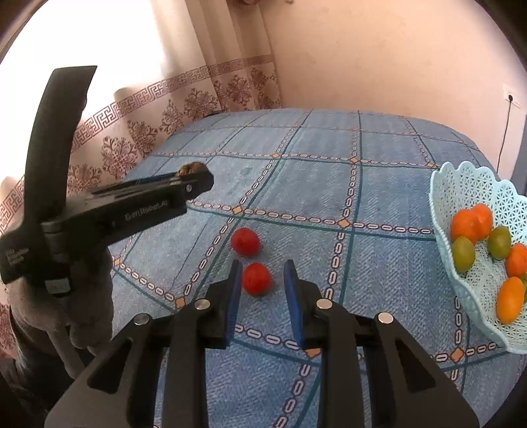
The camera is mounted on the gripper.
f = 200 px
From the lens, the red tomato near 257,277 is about 15.9 cm away.
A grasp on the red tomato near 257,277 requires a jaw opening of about 2.4 cm.
